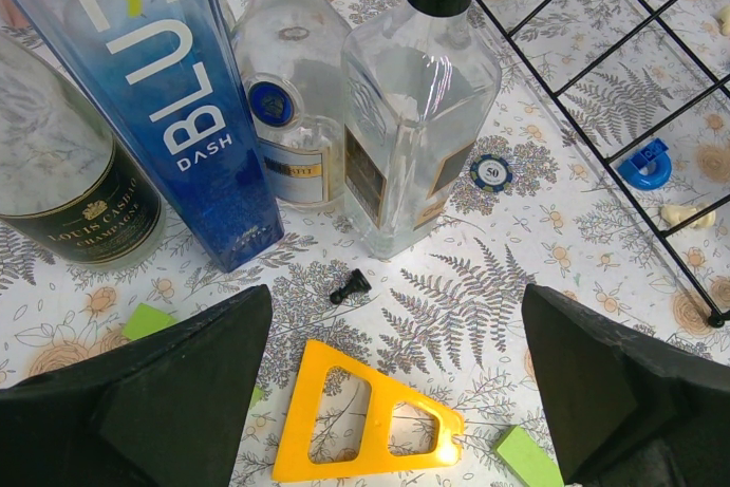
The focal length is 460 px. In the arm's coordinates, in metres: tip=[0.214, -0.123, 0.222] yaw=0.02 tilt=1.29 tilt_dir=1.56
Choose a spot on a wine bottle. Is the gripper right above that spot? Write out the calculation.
Wine bottle: at (293, 30)
Going straight down, the gripper lands at: (366, 374)
Offset right in the image ≈ -0.054 m
Offset up in the image ≈ 0.160 m
Image right, in the arm's axes = (cos(yaw), sin(yaw)) = (cos(0.02), sin(0.02)) = (1.000, 0.020)
Image up, in the arm's axes = (-sin(yaw), cos(yaw)) = (-0.020, 1.000)
Move = offset right × image right + offset up × image up = -0.054 × (1.000, 0.020) + 0.160 × (-0.020, 1.000) = (-0.057, 0.159) m
Goal = tip + move = (0.214, -0.123) + (-0.057, 0.159) = (0.157, 0.036) m
Length of the move = √((-0.057)² + 0.159²) = 0.169 m
Lined up (within 0.02 m)? 0.169 ≥ 0.02, so no
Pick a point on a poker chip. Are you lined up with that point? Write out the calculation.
Poker chip: at (488, 172)
Going straight down, the gripper lands at: (366, 374)
Offset right in the image ≈ 0.108 m
Offset up in the image ≈ 0.186 m
Image right, in the arm's axes = (cos(yaw), sin(yaw)) = (cos(0.02), sin(0.02)) = (1.000, 0.020)
Image up, in the arm's axes = (-sin(yaw), cos(yaw)) = (-0.020, 1.000)
Move = offset right × image right + offset up × image up = 0.108 × (1.000, 0.020) + 0.186 × (-0.020, 1.000) = (0.104, 0.188) m
Goal = tip + move = (0.214, -0.123) + (0.104, 0.188) = (0.318, 0.065) m
Length of the move = √(0.104² + 0.188²) = 0.215 m
Lined up (within 0.02 m)? 0.215 ≥ 0.02, so no
